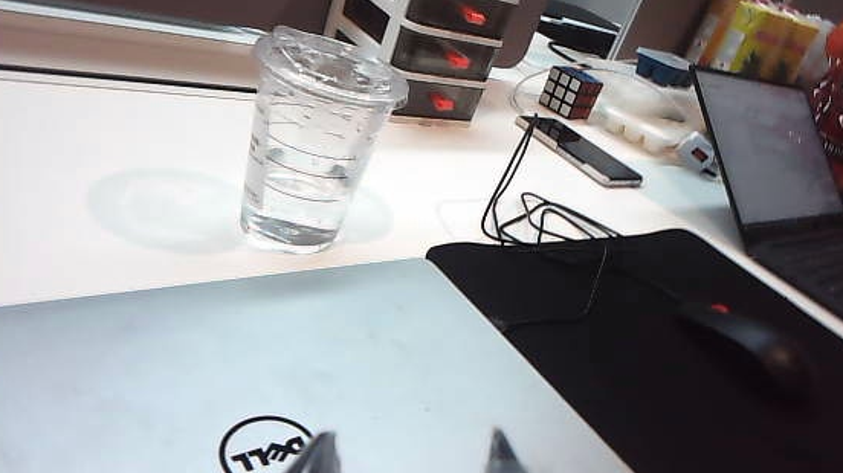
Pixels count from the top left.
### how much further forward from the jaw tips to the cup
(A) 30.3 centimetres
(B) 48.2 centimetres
A

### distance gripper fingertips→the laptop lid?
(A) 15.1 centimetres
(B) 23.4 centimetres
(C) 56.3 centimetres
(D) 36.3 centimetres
B

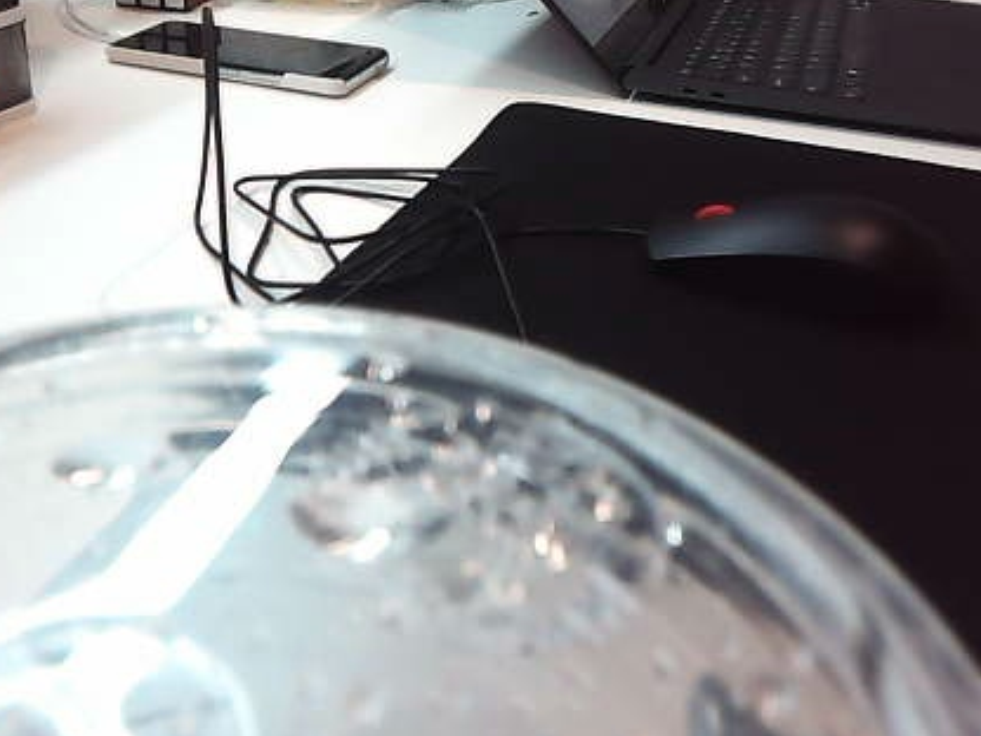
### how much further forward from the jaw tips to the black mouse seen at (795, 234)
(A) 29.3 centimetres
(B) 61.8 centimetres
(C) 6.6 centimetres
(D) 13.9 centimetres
A

